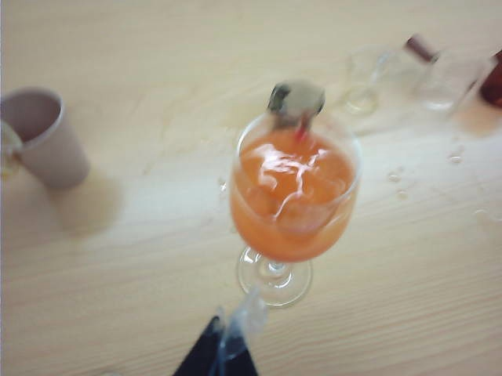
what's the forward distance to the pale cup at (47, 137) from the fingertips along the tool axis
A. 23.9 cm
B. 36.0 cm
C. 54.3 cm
A. 23.9 cm
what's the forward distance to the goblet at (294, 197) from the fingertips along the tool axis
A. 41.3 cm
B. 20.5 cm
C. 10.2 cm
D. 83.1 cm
C. 10.2 cm
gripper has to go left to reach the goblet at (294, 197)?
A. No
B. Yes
A. No
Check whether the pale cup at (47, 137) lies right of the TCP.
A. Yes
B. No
B. No
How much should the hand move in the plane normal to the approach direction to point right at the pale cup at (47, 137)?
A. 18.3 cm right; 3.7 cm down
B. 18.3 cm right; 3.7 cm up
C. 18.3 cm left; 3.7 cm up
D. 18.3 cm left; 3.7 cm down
D. 18.3 cm left; 3.7 cm down
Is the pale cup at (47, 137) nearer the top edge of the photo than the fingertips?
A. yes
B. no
A. yes
